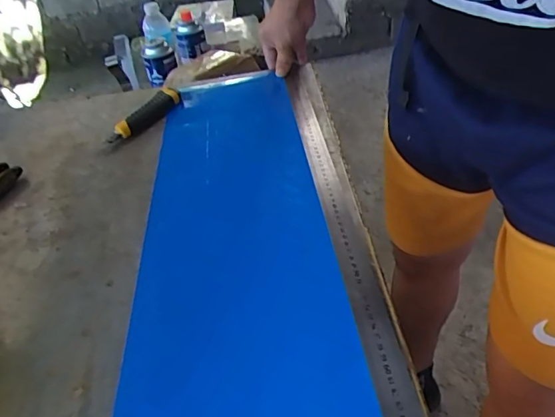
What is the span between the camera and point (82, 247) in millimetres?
521

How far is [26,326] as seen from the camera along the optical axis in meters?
0.450

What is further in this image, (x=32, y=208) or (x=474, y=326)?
(x=474, y=326)

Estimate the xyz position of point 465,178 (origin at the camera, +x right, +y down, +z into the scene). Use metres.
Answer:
(0.244, -0.039, 0.636)

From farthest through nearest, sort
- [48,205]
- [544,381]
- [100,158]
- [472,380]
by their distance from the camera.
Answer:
[472,380] > [100,158] > [48,205] > [544,381]

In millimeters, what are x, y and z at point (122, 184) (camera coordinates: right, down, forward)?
(-190, -30, 601)

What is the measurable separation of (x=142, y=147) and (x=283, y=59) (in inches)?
11.07

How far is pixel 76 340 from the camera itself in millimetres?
426

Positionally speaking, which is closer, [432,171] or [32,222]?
[32,222]

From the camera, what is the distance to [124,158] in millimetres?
653

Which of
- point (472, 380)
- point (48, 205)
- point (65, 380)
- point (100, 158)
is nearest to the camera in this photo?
point (65, 380)

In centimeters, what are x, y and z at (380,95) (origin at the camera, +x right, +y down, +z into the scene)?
(48.5, -53.2, 231.4)

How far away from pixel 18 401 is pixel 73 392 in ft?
0.142

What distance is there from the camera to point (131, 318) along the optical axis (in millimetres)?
440

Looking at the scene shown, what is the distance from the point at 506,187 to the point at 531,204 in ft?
0.101

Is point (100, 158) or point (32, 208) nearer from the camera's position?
point (32, 208)

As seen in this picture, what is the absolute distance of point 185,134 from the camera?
70.4 cm

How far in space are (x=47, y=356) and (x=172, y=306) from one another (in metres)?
0.141

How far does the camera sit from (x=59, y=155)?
694 millimetres

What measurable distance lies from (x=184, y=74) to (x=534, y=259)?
28.93 inches

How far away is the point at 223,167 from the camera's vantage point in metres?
0.682

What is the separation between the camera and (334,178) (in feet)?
1.850

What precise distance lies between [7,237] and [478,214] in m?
0.604
